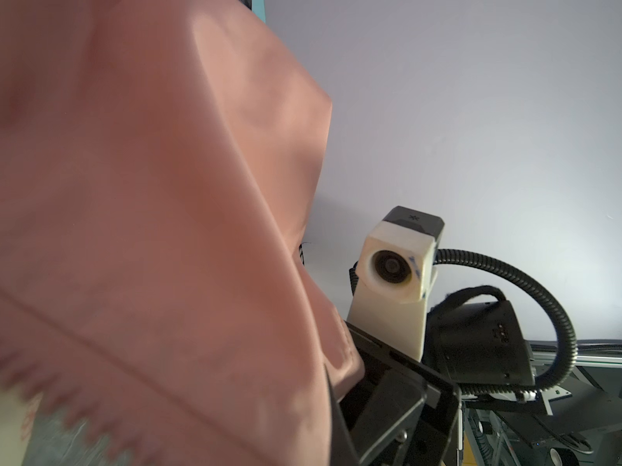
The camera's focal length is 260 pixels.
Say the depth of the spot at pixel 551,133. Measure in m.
0.548 m
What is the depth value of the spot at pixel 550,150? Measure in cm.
55.9 cm
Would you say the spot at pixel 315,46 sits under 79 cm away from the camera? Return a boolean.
true
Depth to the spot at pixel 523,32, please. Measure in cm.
49.4 cm
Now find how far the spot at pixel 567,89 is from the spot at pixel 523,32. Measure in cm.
13.5 cm
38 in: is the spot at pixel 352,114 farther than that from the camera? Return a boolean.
false
